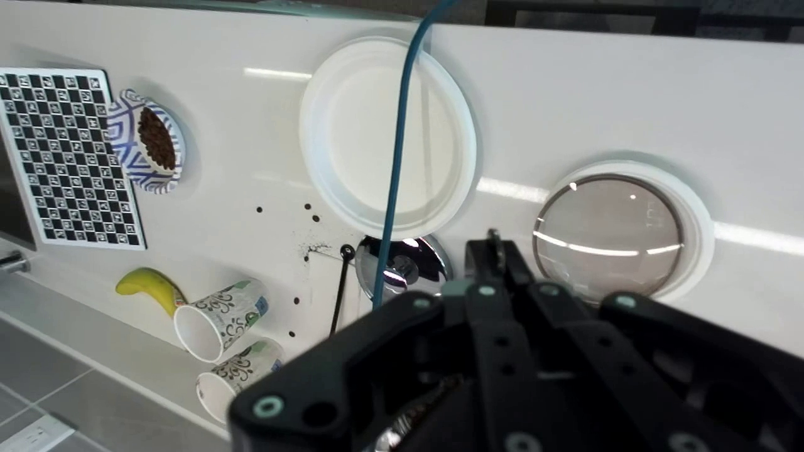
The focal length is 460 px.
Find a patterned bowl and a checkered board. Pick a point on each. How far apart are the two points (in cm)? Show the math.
Patterned bowl: pixel (157, 179), depth ≈ 70.3 cm
Checkered board: pixel (54, 99), depth ≈ 73.4 cm
Difference in the image plane ≈ 22.3 cm
Depth difference = 73.4 - 70.3 = 3.1 cm
Straight-line distance = sqrt(difference in the image plane^2 + depth difference^2) = sqrt(22.3^2 + 3.1^2) = 22.5 cm
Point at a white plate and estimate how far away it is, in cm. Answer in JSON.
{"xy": [347, 127], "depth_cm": 54.6}
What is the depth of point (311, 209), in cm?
61.6
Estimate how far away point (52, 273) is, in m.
1.03
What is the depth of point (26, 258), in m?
1.06
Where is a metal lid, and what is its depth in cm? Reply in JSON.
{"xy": [417, 267], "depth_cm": 55.3}
